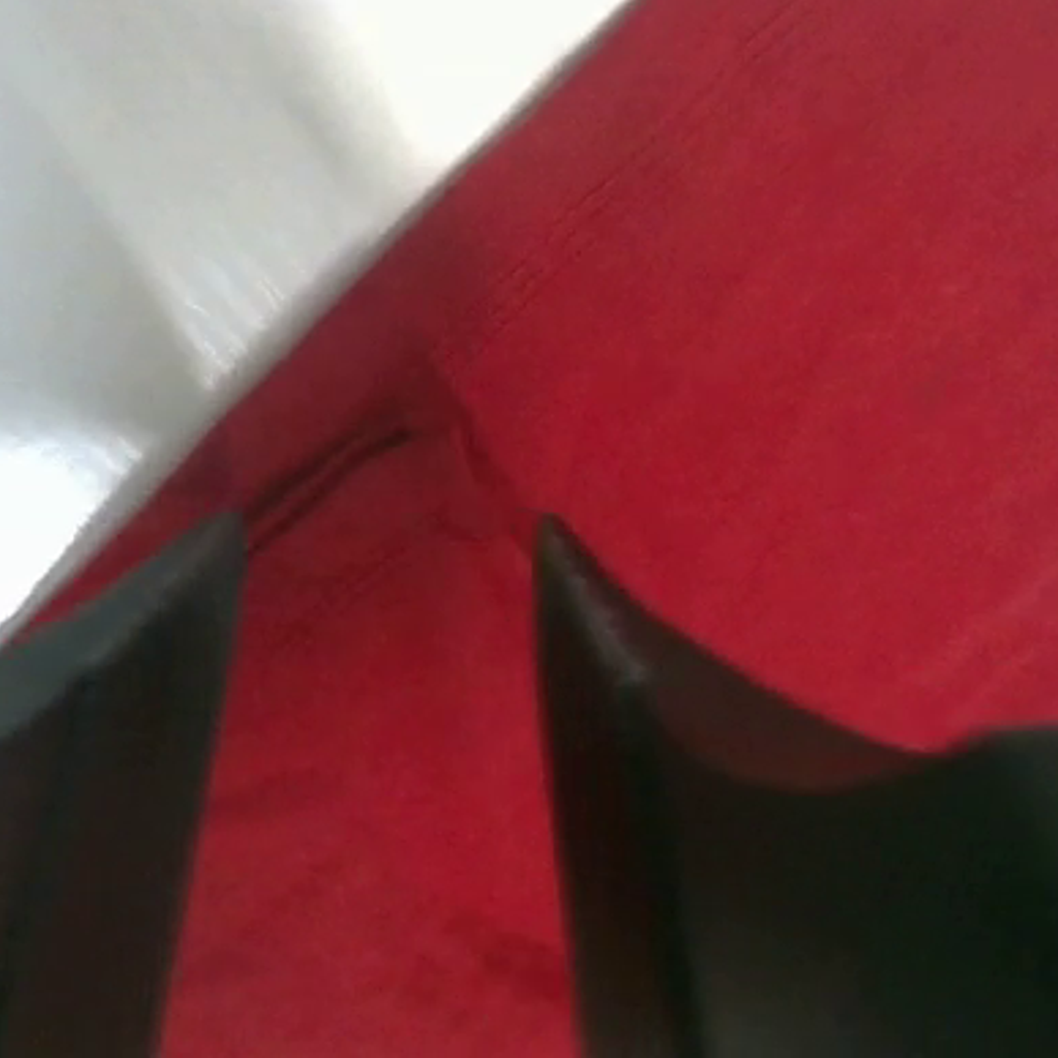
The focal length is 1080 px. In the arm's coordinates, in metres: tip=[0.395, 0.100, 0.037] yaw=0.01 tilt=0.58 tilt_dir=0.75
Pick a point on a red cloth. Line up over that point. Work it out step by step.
Red cloth: at (860, 241)
Spot straight below the gripper: (314, 448)
Offset right in the picture ≈ 0.105 m
Offset up in the picture ≈ 0.020 m
Picture right, in the arm's axes = (cos(yaw), sin(yaw)) = (cos(0.01), sin(0.01)) = (1.000, 0.010)
Picture up, in the arm's axes = (-sin(yaw), cos(yaw)) = (-0.010, 1.000)
Move = offset right × picture right + offset up × picture up = 0.105 × (1.000, 0.010) + 0.020 × (-0.010, 1.000) = (0.105, 0.021) m
Goal = tip + move = (0.395, 0.100) + (0.105, 0.021) = (0.500, 0.121) m
Distance to move = √(0.105² + 0.021²) = 0.107 m
Lined up to begin with (within 0.02 m)? 0.107 ≥ 0.02, so no
